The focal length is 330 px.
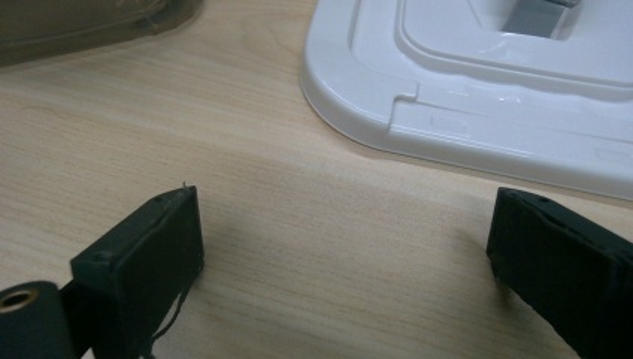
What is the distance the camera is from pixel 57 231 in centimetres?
10.2

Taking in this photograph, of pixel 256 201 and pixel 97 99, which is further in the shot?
pixel 97 99

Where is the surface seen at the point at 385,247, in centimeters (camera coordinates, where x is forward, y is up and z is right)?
(9.9, -2.1, 2.1)

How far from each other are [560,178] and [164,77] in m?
0.152

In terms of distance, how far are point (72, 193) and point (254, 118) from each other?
2.62 inches

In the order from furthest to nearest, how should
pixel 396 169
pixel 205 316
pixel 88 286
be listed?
pixel 396 169, pixel 205 316, pixel 88 286

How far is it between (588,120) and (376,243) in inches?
3.42

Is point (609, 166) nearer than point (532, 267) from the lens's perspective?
No

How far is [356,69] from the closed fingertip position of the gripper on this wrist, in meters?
0.047

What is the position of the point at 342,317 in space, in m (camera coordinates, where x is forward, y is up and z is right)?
(0.090, -0.038, 0.007)

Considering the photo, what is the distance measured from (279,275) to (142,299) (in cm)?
4.2

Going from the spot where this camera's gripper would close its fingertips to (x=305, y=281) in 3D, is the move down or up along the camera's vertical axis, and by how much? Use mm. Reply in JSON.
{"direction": "down", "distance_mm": 23}

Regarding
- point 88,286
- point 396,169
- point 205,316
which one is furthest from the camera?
point 396,169

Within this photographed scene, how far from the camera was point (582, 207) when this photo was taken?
0.106 metres

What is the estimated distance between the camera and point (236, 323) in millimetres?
89

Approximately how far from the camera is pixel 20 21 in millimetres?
129

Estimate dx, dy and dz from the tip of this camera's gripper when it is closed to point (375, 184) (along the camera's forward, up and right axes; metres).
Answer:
(-0.003, 0.005, 0.011)

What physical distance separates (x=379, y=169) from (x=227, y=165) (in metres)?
0.053

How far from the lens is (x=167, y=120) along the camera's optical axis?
12.3 cm

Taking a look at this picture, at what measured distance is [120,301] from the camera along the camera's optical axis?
0.054 m

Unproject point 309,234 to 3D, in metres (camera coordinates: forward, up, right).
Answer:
(0.102, -0.017, -0.002)

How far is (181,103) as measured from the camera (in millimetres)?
127

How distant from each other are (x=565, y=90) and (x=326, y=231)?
103 mm

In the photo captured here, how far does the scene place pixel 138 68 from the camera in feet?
0.447

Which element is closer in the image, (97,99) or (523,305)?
(523,305)

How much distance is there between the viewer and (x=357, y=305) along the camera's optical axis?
0.091 m

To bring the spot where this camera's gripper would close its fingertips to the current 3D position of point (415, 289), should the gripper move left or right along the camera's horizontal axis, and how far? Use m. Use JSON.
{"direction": "right", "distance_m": 0.020}
